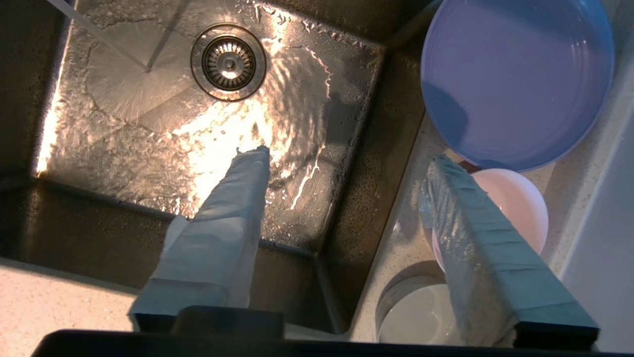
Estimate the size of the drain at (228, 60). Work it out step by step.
Actual span ~ 12.0 cm
Opposite edges: (228, 25), (228, 100)
Span in pixels = 100 - 25 = 75 px
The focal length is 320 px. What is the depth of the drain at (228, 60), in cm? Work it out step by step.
Depth = focal length * actual span / span in pixels = 320 * 12.0 / 75 = 51.2 cm
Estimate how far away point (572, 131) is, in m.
0.327
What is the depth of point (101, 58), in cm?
49.5
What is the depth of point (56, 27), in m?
0.461
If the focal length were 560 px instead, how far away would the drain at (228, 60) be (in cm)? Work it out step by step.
Depth = focal length * actual span / span in pixels = 560 * 12.0 / 75 = 89.6 cm
